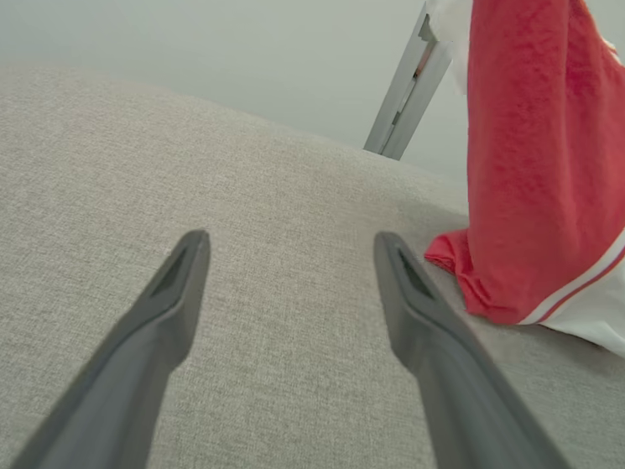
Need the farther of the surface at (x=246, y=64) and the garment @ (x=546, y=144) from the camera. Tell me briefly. Probably the surface at (x=246, y=64).
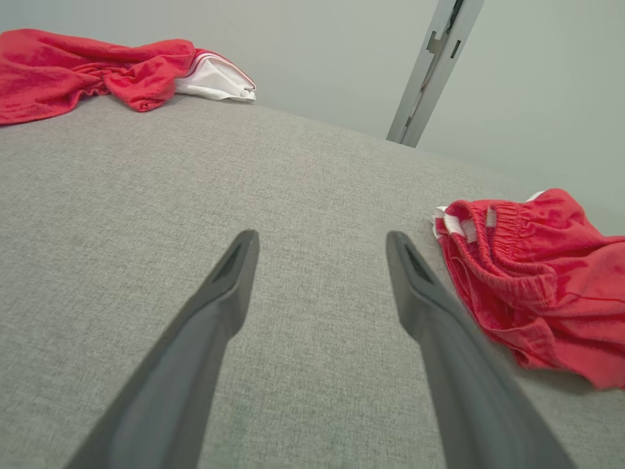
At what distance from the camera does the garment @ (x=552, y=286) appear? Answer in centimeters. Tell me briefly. The camera is 17.9 centimetres from the garment @ (x=552, y=286).
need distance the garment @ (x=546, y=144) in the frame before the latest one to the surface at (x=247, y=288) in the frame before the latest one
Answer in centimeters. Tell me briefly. Straight line: 18.2 centimetres.
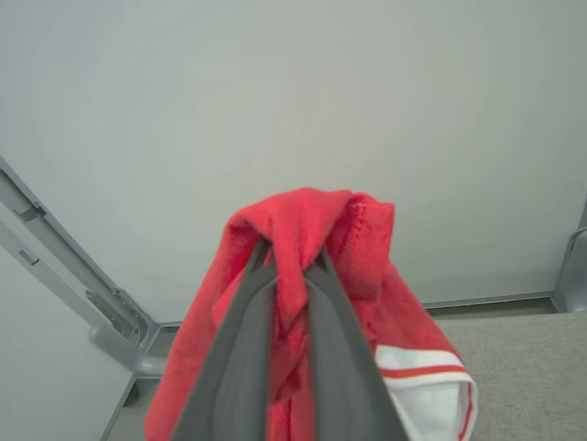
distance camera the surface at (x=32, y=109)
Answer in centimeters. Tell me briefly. Approximately 45.0 centimetres.
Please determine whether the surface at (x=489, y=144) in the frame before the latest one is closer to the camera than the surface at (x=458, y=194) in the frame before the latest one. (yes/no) no
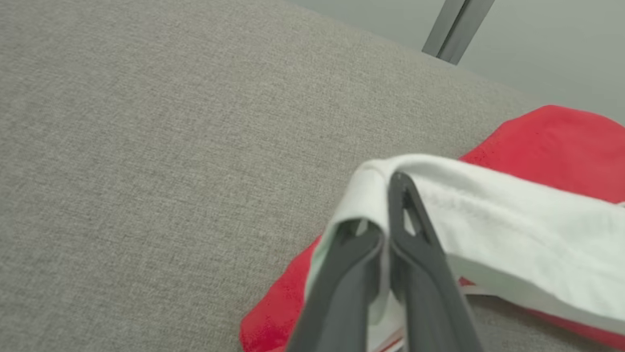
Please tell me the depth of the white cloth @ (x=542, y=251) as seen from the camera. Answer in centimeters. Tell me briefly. 10.8 centimetres, roughly.
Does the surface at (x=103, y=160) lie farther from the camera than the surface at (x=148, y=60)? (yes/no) no
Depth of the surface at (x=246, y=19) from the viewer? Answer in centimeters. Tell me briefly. 34.2 centimetres, roughly.
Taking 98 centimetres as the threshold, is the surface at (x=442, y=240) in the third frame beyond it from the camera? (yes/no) no
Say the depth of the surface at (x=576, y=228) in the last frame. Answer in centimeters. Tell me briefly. Around 11.4 centimetres.
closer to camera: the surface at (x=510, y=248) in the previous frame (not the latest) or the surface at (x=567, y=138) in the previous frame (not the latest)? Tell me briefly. The surface at (x=567, y=138) in the previous frame (not the latest), it seems.
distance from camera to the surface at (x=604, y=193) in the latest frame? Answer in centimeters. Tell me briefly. About 23.5 centimetres.
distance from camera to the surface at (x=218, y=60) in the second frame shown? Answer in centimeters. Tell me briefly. Its depth is about 42.2 centimetres.
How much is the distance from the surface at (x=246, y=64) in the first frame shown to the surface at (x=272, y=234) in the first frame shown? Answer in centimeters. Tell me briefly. Just about 51.9 centimetres.
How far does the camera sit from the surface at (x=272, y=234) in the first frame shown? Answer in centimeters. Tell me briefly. 28.3 centimetres, roughly.
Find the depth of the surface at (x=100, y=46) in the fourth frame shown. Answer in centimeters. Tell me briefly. It's roughly 26.7 centimetres from the lens.
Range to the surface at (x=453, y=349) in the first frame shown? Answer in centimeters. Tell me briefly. Looks like 7.5 centimetres.
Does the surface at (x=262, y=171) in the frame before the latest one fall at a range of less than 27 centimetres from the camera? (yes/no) no
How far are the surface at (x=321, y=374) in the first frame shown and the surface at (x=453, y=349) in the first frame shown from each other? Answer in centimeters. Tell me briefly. Roughly 15.0 centimetres.
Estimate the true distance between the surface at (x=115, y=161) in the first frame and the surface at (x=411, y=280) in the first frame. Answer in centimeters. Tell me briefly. They're about 27.3 centimetres apart.
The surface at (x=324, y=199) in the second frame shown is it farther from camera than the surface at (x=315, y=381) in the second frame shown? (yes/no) yes
